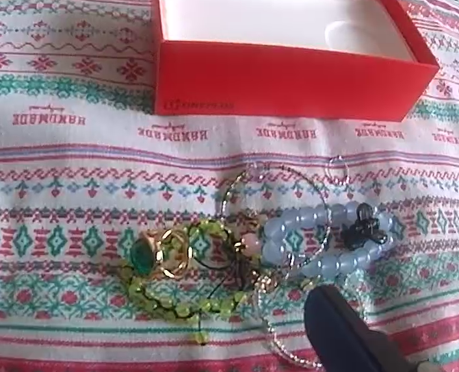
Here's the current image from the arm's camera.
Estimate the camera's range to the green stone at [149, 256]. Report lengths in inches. I'd say 7 inches.
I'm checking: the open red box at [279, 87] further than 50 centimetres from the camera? No.
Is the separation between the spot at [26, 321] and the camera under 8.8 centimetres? No.
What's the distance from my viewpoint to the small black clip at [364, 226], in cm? Close to 22 centimetres.
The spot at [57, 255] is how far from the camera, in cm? The camera is 18 centimetres from the spot at [57, 255].
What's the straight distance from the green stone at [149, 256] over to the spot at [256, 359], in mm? Approximately 68 millimetres.
